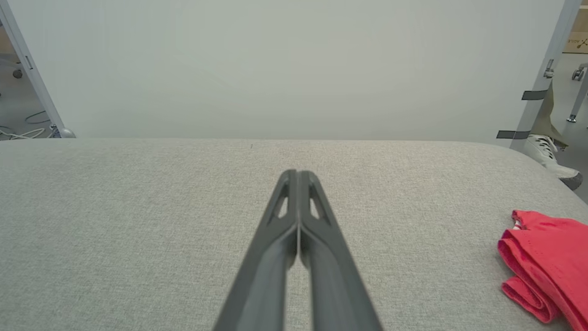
z offset point <374, 100> from point <154, 312>: 40.5 cm
point <528, 93> observed depth: 61.3 cm
point <157, 295> → point <318, 142> length: 33.1 cm
viewer distance to point <254, 143>: 51.6 cm
point <318, 142> camera depth: 51.4 cm
range to point <157, 295>: 27.2 cm
distance from point <198, 53> to point <154, 312>: 55.6 cm
point <198, 53> z-depth: 65.7 cm
